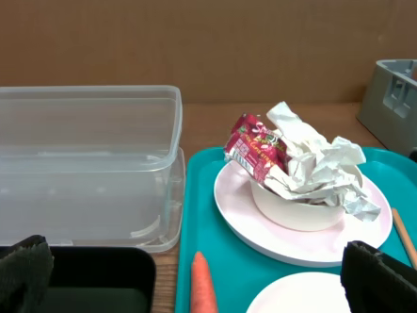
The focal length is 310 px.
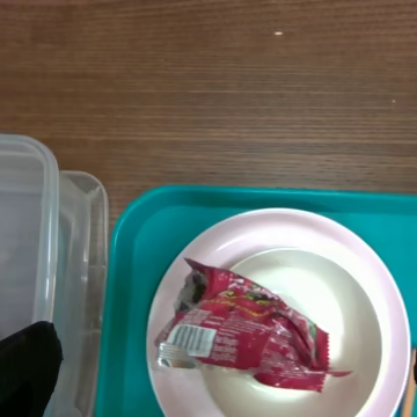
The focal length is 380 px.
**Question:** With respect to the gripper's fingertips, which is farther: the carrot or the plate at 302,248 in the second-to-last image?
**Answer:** the plate

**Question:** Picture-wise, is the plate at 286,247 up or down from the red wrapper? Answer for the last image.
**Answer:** up

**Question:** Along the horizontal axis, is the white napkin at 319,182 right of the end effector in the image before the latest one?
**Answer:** yes

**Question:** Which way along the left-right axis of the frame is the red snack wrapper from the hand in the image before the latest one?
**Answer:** right

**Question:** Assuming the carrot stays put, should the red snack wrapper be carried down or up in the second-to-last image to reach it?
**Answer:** down

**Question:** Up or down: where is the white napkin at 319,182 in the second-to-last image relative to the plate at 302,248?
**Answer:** up

